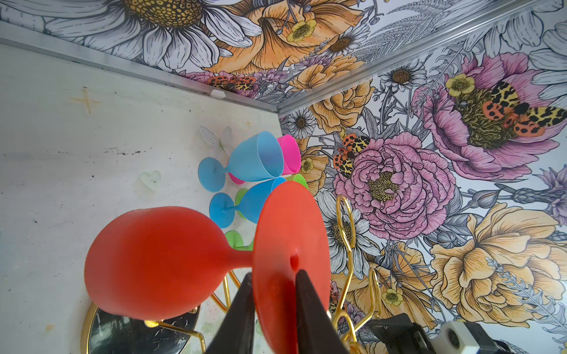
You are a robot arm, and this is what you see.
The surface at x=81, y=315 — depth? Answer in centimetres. Around 24.3cm
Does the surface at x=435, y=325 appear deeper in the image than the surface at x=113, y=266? Yes
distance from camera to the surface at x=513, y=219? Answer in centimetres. Around 54.3cm
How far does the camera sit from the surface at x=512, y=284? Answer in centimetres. Around 55.8cm
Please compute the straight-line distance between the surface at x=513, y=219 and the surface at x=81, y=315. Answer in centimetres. Around 93.4cm
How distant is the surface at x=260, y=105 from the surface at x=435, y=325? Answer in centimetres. Around 91.5cm
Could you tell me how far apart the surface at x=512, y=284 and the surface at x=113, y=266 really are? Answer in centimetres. Around 91.1cm
